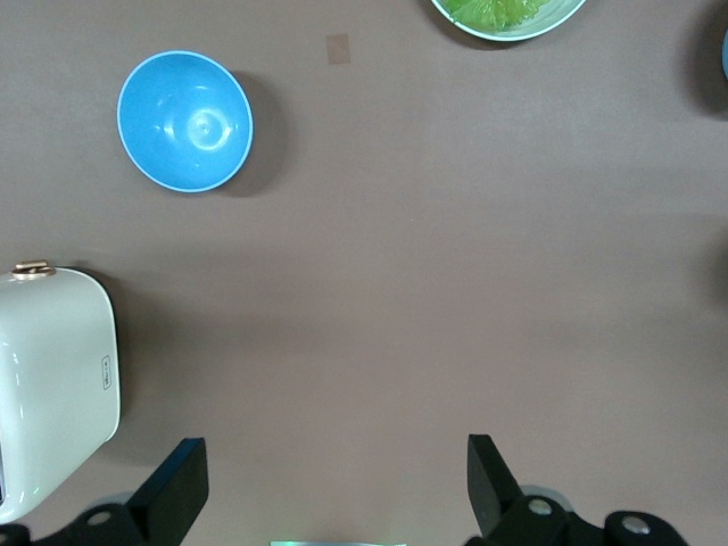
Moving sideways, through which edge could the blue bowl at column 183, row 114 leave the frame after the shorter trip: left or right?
Left.
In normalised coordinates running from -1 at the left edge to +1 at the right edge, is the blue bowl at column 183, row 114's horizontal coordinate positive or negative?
Negative.
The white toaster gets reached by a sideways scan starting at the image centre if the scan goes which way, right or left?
Left.
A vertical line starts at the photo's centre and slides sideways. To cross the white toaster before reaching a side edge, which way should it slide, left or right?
Left.
